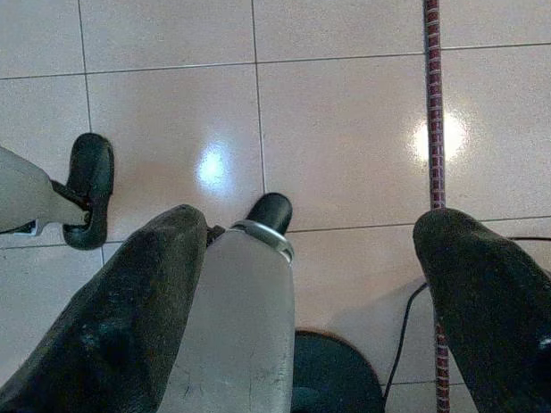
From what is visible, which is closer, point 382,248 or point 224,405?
point 224,405

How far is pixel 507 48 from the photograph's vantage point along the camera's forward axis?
611 millimetres

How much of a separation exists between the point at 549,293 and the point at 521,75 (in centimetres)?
72.0

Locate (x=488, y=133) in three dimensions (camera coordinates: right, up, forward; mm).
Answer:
(378, 131, 624)

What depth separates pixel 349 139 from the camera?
24.61 inches

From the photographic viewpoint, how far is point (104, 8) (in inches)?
23.75

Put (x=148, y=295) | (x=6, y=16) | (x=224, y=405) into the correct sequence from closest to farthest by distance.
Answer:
1. (x=148, y=295)
2. (x=224, y=405)
3. (x=6, y=16)

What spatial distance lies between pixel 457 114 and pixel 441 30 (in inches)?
5.82

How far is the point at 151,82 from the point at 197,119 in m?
0.10

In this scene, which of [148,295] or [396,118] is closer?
[148,295]

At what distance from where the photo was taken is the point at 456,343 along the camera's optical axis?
0.08 metres

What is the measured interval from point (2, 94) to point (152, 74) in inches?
10.32

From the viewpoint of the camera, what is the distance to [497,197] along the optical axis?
0.64 m

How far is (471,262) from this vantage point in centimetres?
7.4

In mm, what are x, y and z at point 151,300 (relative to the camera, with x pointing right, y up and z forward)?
(-22, -17, 64)

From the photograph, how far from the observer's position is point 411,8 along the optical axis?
606 mm

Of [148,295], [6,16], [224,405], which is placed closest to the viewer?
[148,295]

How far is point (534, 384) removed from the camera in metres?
0.06

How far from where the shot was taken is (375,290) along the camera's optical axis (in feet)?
2.12

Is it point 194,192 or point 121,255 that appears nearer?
point 121,255

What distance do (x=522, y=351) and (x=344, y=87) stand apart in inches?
23.98

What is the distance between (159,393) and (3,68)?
75.3cm

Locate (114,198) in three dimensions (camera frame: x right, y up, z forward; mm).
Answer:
(-287, 15, 636)
